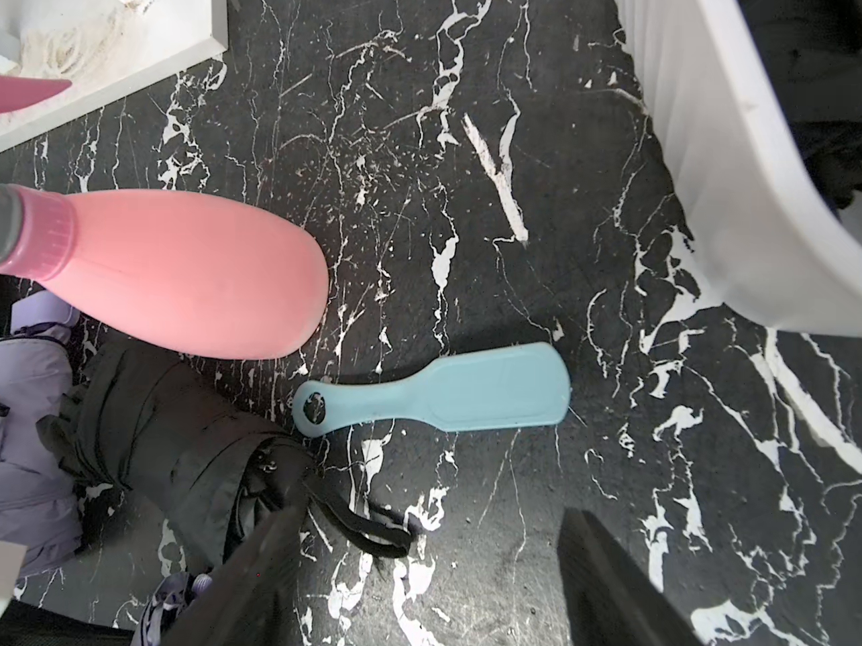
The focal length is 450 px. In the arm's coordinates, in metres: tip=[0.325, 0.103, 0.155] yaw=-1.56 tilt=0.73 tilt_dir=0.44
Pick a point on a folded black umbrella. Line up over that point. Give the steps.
Folded black umbrella: at (169, 427)
Spot straight below the gripper: (531, 440)
Offset right in the image ≈ -0.184 m
Offset up in the image ≈ 0.002 m
Image right, in the arm's axes = (cos(yaw), sin(yaw)) = (cos(-1.56), sin(-1.56)) = (0.011, -1.000)
Image up, in the arm's axes = (-sin(yaw), cos(yaw)) = (1.000, 0.011)
Move = offset right * image right + offset up * image up = -0.184 * (0.011, -1.000) + 0.002 * (1.000, 0.011) = (0.000, 0.184) m
Goal = tip + move = (0.325, 0.103) + (0.000, 0.184) = (0.325, 0.287) m
Distance to move = sqrt(0.000^2 + 0.184^2) = 0.184 m
Lined up to begin with (within 0.02 m)? 0.184 >= 0.02, so no
